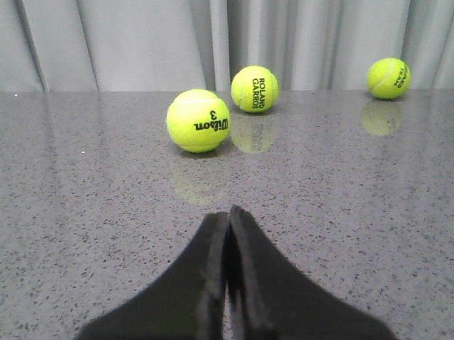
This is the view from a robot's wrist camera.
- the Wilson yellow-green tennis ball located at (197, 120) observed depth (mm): 346
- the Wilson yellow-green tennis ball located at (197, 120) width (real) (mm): 66
